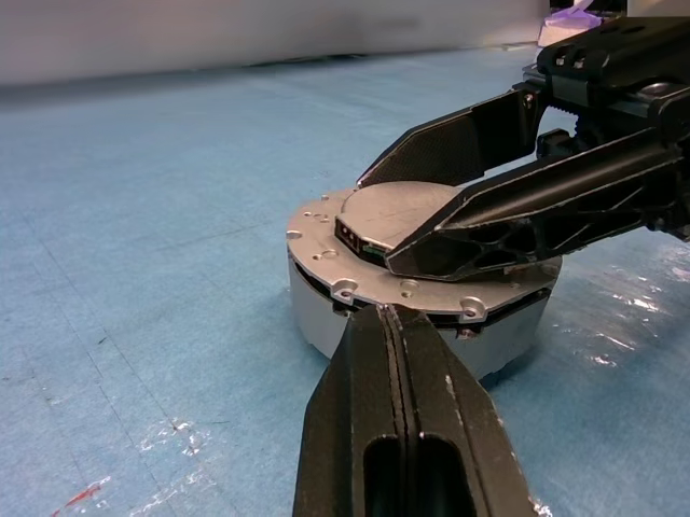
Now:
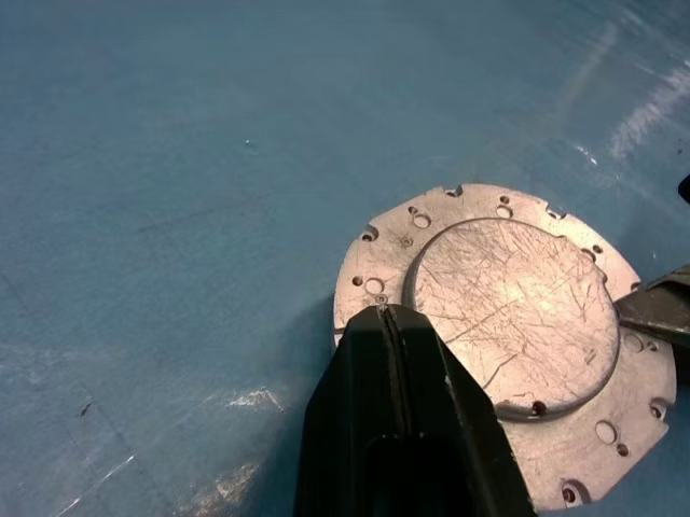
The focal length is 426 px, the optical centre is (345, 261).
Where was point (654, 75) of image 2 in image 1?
hidden
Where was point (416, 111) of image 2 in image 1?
hidden
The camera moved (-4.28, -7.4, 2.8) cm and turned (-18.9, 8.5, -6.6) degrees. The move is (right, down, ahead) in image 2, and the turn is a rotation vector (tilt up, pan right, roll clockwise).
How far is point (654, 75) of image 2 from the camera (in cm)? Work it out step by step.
Same point in image 1: hidden, so can't triangulate
Depth: about 36.8 cm
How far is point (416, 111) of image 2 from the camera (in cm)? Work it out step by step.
Same point in image 1: hidden, so can't triangulate
Depth: about 24.9 cm
